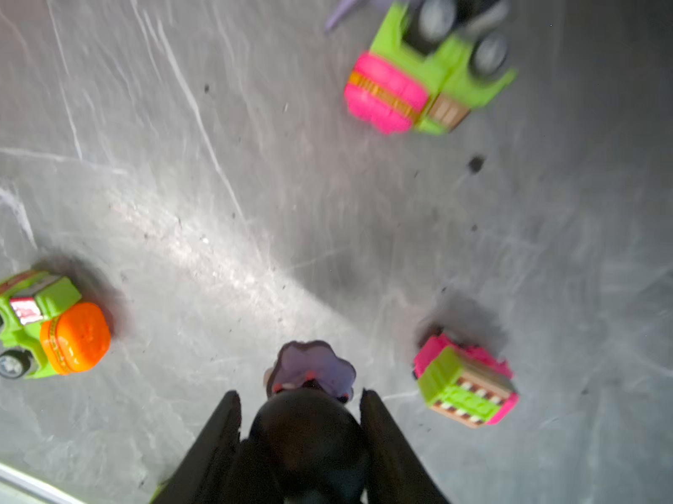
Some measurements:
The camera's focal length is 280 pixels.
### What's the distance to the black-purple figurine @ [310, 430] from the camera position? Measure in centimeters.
Roughly 8 cm.

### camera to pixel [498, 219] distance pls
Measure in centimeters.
About 15 cm from the camera.

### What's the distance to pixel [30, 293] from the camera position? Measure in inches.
Depth: 4 in.

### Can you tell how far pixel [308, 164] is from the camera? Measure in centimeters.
Maybe 13 cm.

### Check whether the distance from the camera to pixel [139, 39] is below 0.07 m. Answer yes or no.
No

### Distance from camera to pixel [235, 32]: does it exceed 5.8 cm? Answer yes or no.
Yes

